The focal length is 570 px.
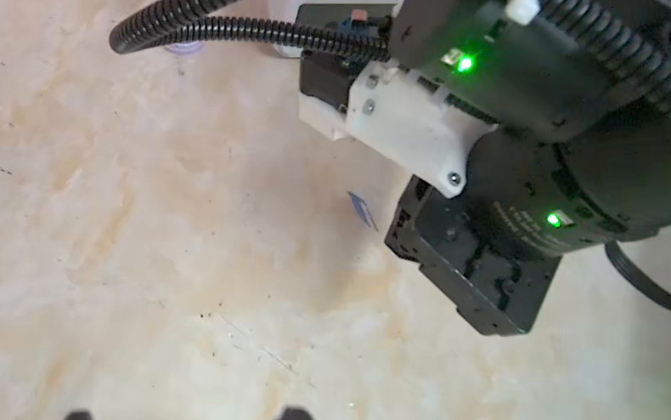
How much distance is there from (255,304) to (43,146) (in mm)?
187

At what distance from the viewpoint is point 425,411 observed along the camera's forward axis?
39.4cm

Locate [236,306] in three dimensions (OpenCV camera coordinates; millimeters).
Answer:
(-67, 58, 384)

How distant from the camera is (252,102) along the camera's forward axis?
45.0 centimetres

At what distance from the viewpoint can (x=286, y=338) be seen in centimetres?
38.6

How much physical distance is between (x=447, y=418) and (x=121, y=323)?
0.205m

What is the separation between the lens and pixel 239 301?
386 millimetres

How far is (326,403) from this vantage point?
1.239 feet

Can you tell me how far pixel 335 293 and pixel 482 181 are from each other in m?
0.181

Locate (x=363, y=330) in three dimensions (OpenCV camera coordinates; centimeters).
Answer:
(1.3, 7.0, 40.3)

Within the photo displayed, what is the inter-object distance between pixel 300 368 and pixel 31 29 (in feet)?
1.060

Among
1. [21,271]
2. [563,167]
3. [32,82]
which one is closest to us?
[563,167]

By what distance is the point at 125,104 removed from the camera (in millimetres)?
418

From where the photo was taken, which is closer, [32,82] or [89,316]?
[89,316]

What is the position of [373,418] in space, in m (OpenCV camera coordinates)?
(0.017, 0.115, 0.383)

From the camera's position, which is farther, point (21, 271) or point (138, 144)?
point (138, 144)

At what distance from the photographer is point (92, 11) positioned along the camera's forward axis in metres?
0.444

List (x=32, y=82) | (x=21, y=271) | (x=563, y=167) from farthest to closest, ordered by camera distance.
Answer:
(x=32, y=82) > (x=21, y=271) > (x=563, y=167)

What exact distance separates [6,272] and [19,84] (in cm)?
14.4

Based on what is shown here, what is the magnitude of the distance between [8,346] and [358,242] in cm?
24.1

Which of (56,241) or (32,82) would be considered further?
(32,82)

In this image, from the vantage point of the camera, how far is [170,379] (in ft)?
1.165

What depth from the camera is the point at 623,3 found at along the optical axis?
0.504 feet
